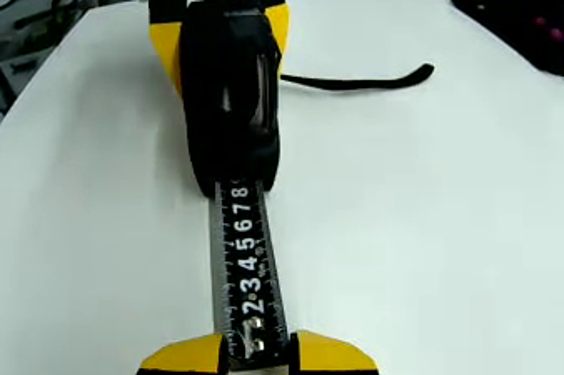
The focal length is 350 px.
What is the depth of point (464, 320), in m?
0.130
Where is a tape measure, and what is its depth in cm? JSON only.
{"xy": [249, 310], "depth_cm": 12.3}
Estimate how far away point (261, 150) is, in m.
0.170
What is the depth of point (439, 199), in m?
0.182
